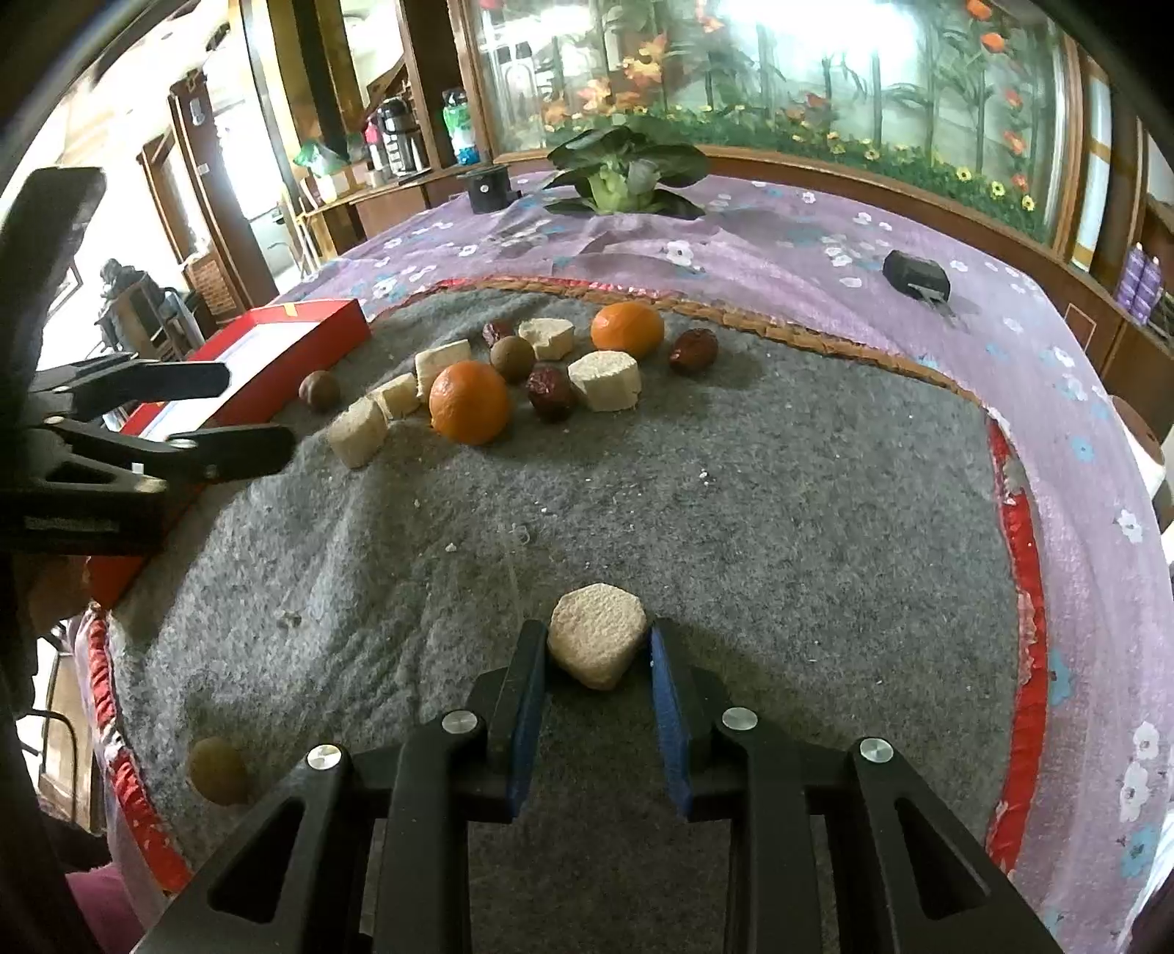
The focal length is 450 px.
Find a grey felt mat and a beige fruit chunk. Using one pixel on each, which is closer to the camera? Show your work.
Grey felt mat: pixel (734, 514), depth ≈ 15.1 cm
Beige fruit chunk: pixel (596, 637), depth ≈ 11.6 cm
Comparison: 11.6 < 15.1
Closer: beige fruit chunk
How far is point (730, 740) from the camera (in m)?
0.071
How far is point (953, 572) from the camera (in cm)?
12.2
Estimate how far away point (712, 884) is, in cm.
8.3
